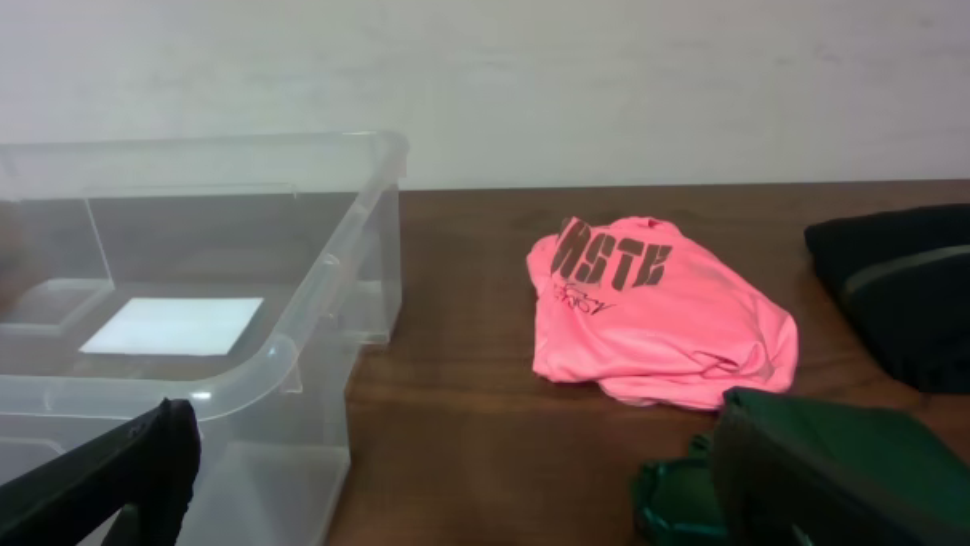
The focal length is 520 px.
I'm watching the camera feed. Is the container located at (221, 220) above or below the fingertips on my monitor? above
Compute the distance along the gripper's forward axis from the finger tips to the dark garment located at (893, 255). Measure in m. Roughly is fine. 0.26
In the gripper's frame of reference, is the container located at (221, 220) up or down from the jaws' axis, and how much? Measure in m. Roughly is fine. down 0.08
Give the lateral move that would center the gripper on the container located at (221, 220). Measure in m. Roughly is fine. left 0.19
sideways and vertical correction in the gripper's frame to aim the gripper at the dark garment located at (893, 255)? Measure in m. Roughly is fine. right 0.31, then down 0.08
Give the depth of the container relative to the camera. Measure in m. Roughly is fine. 0.43
